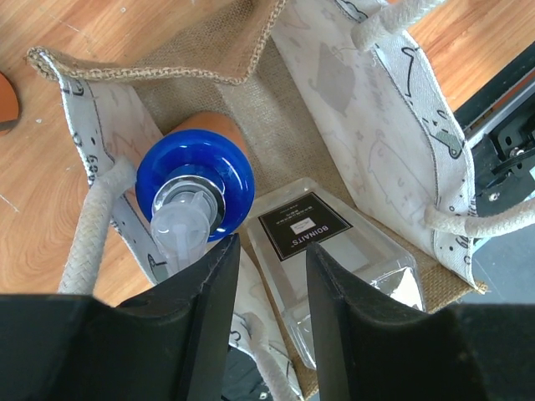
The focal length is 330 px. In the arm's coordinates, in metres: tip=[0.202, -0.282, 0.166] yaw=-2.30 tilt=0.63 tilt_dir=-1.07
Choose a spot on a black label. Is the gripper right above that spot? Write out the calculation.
Black label: pixel (305, 220)
Going straight down, the gripper lands at: (233, 175)
Offset right in the image ~ 0.042 m
Offset up in the image ~ -0.019 m
Image right, in the arm's axes = (cos(yaw), sin(yaw)) = (cos(-2.30), sin(-2.30)) = (-0.666, -0.746)
Image up, in the arm's axes = (-sin(yaw), cos(yaw)) = (0.746, -0.666)
Move = offset right * image right + offset up * image up = 0.042 * (-0.666, -0.746) + (-0.019) * (0.746, -0.666) = (-0.042, -0.019) m
Goal = tip + move = (0.202, -0.282) + (-0.042, -0.019) = (0.160, -0.301) m
Length of the move = sqrt((-0.042)**2 + (-0.019)**2) = 0.046 m
Lined up (within 0.02 m)? 0.046 >= 0.02, so no
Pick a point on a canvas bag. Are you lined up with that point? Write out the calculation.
Canvas bag: pixel (282, 138)
Going straight down, the gripper lands at: (233, 175)
Offset right in the image ~ 0.043 m
Offset up in the image ~ 0.033 m
Image right, in the arm's axes = (cos(yaw), sin(yaw)) = (cos(-2.30), sin(-2.30)) = (-0.666, -0.746)
Image up, in the arm's axes = (-sin(yaw), cos(yaw)) = (0.746, -0.666)
Move = offset right * image right + offset up * image up = 0.043 * (-0.666, -0.746) + 0.033 * (0.746, -0.666) = (-0.004, -0.054) m
Goal = tip + move = (0.202, -0.282) + (-0.004, -0.054) = (0.198, -0.336) m
Length of the move = sqrt((-0.004)**2 + (-0.054)**2) = 0.054 m
Lined up (within 0.02 m)? 0.054 >= 0.02, so no
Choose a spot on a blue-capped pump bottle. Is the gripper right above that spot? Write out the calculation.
Blue-capped pump bottle: pixel (196, 181)
Going straight down, the gripper lands at: (233, 175)
Offset right in the image ~ -0.032 m
Offset up in the image ~ 0.030 m
Image right, in the arm's axes = (cos(yaw), sin(yaw)) = (cos(-2.30), sin(-2.30)) = (-0.666, -0.746)
Image up, in the arm's axes = (-sin(yaw), cos(yaw)) = (0.746, -0.666)
Move = offset right * image right + offset up * image up = -0.032 * (-0.666, -0.746) + 0.030 * (0.746, -0.666) = (0.044, 0.004) m
Goal = tip + move = (0.202, -0.282) + (0.044, 0.004) = (0.246, -0.278) m
Length of the move = sqrt(0.044**2 + 0.004**2) = 0.044 m
Lined up (within 0.02 m)? 0.044 >= 0.02, so no
